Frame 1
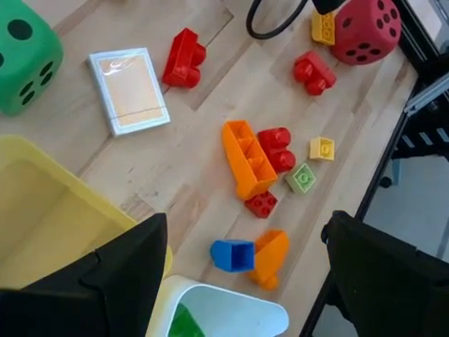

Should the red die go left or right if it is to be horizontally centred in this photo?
Left
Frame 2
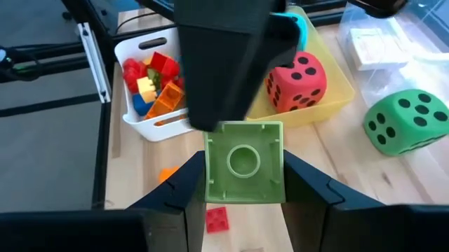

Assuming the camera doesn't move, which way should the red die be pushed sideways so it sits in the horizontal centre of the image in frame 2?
Left
